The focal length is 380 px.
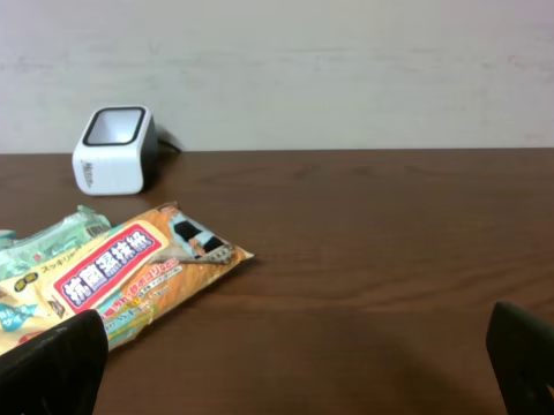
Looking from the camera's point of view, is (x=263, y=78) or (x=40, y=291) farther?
(x=263, y=78)

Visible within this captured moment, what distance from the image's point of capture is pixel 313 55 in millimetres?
537

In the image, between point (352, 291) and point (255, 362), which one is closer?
point (255, 362)

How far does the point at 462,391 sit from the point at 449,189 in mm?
293

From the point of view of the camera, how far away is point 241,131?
1.974ft

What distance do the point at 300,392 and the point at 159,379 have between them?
0.330ft

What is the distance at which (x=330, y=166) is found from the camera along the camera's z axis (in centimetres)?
55.2

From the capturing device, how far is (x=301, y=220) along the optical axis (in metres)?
0.434

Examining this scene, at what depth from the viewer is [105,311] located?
287mm

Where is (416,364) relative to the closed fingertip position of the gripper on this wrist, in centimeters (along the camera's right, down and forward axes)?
(9.7, 7.9, 17.1)

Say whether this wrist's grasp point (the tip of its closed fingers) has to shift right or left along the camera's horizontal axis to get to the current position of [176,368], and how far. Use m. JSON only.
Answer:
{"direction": "left", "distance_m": 0.077}

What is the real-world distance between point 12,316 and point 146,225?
0.382 ft

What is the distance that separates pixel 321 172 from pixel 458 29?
27.5 centimetres

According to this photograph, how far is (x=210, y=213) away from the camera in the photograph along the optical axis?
0.456 m

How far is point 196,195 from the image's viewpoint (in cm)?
49.5

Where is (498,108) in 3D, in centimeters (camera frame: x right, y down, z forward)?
(34.0, -15.2, 55.9)

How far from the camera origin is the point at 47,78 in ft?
1.889

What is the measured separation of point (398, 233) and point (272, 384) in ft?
0.716

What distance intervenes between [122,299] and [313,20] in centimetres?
43.2

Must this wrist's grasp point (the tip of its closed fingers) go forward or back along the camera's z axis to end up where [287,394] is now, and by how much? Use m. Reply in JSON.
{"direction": "forward", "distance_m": 0.158}

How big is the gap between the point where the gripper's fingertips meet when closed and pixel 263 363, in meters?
0.197

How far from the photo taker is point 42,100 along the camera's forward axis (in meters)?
0.593

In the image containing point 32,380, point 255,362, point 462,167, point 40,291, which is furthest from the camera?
point 462,167

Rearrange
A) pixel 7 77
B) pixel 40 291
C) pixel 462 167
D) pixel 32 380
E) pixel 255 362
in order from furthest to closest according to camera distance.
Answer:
pixel 7 77 → pixel 462 167 → pixel 40 291 → pixel 255 362 → pixel 32 380

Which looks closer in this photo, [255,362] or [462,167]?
[255,362]

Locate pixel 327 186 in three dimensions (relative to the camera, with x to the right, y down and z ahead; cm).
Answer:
(6.8, -2.9, 50.0)

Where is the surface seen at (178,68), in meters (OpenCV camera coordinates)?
(-0.145, -0.206, 0.557)
